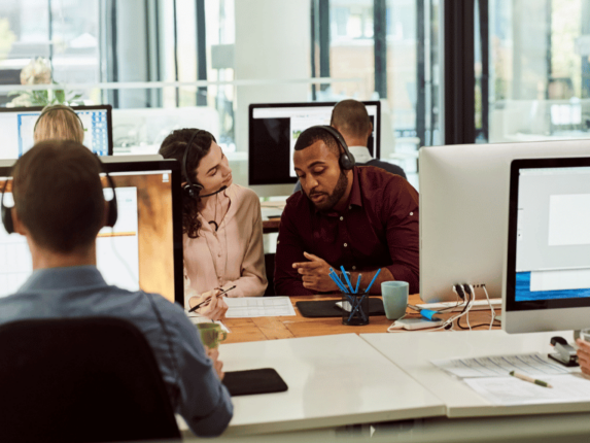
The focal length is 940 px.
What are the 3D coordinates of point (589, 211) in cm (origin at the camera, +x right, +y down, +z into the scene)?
(62, -2, 196)

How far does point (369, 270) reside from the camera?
110 inches

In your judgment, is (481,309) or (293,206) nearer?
(481,309)

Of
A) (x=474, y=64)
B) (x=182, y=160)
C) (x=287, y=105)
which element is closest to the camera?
(x=182, y=160)

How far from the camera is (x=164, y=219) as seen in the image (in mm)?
1914

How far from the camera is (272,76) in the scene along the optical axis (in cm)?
633

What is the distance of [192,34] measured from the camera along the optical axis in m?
7.69

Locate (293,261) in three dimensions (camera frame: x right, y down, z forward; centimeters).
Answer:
(0, 12, 286)

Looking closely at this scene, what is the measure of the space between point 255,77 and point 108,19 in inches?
101

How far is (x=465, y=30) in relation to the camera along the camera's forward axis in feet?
17.8

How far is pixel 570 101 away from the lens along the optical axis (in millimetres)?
4976

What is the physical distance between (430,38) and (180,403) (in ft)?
16.2

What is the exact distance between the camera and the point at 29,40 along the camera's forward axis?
8063mm

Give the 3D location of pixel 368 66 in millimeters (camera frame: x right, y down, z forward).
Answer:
(482, -1020, 6191)

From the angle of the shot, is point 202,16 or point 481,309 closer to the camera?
point 481,309

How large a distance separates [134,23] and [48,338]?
7.71 meters

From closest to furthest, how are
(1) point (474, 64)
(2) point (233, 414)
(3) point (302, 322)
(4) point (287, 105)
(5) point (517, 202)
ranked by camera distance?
1. (2) point (233, 414)
2. (5) point (517, 202)
3. (3) point (302, 322)
4. (4) point (287, 105)
5. (1) point (474, 64)

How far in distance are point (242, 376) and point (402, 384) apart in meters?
0.30

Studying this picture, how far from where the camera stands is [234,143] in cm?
653

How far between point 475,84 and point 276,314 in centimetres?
343

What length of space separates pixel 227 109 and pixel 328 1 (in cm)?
114

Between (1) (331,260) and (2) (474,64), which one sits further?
(2) (474,64)

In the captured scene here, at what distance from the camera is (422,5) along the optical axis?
19.7 feet
